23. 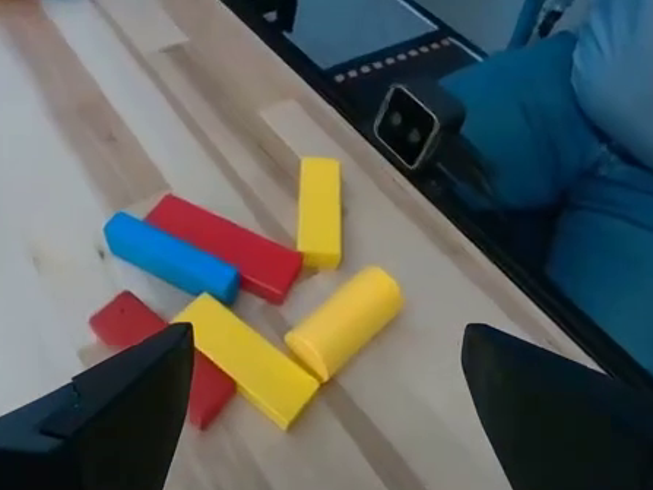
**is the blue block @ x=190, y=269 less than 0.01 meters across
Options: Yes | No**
No

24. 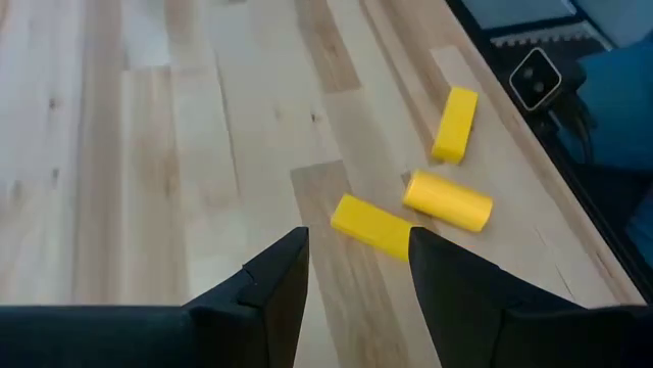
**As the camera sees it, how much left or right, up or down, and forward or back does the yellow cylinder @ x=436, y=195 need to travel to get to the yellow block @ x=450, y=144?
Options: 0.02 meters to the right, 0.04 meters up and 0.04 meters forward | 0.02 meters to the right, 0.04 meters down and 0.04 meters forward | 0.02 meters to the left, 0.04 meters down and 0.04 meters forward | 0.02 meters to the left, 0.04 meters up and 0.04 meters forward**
0.02 meters to the right, 0.04 meters up and 0.04 meters forward

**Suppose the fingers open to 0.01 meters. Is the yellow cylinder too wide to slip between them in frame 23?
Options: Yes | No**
Yes

